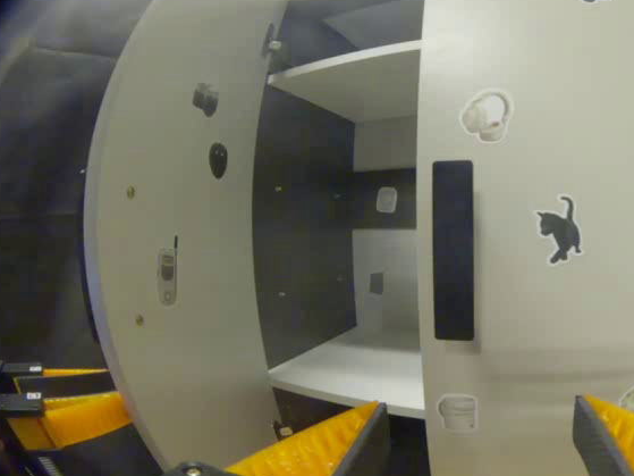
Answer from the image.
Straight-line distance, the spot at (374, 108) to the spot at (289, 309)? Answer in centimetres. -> 37.5 centimetres
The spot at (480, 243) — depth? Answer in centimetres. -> 26.7 centimetres
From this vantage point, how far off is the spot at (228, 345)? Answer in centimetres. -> 40.6 centimetres
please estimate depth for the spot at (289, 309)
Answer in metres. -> 0.508 metres
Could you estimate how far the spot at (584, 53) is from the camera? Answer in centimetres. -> 21.2 centimetres
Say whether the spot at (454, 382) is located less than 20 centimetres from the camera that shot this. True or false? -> False
